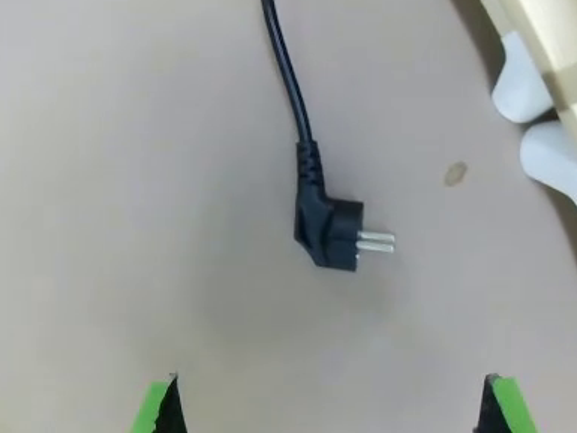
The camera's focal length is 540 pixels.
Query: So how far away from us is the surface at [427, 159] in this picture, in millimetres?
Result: 296 mm
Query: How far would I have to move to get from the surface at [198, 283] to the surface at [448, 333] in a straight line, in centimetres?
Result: 14.6 cm
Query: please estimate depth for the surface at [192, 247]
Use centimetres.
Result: 29.0 cm
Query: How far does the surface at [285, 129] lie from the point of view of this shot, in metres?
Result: 0.291 m
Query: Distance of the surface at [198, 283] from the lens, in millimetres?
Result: 291 mm
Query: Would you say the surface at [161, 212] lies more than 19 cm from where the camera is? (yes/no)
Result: yes
